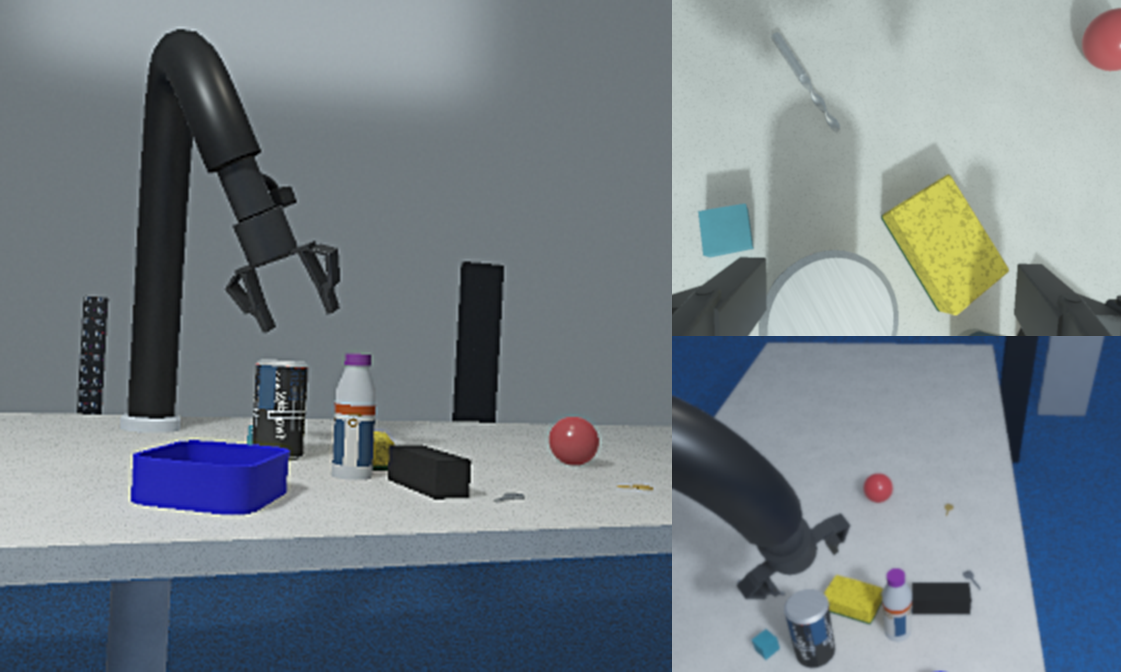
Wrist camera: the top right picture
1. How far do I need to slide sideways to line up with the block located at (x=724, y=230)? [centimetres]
11.4cm left
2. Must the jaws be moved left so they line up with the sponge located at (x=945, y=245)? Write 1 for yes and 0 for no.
0
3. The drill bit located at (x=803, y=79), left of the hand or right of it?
left
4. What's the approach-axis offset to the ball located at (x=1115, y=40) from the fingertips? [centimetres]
27.1cm
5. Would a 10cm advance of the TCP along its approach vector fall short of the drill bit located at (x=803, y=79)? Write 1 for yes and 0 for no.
1
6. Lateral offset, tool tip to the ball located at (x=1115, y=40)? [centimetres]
22.7cm right
